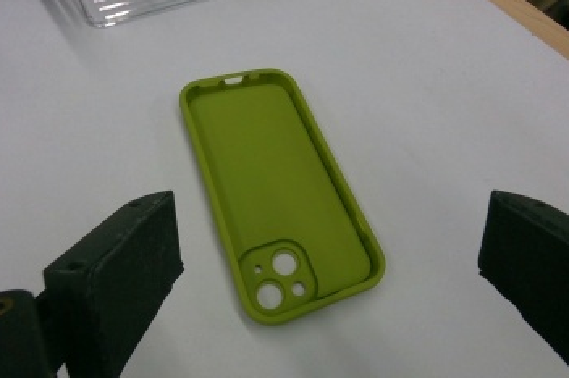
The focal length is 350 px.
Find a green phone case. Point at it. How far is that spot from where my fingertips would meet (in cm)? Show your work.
Where the fingertips would meet: at (326, 204), depth: about 11.2 cm
Green phone case: at (280, 201), depth: about 20.0 cm
Forward = object depth - fingertip depth = 20.0 - 11.2 = 8.8 cm
Right of the fingertips: about -1.9 cm
Down from the fingertips: about 0.3 cm
Straight-line distance = sqrt(forward^2 + right^2 + down^2) = sqrt(8.8^2 + (-1.9)^2 + 0.3^2) = 9.0 cm
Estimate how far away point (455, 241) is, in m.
0.207
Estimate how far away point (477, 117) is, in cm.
26.5
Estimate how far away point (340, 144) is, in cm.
23.0
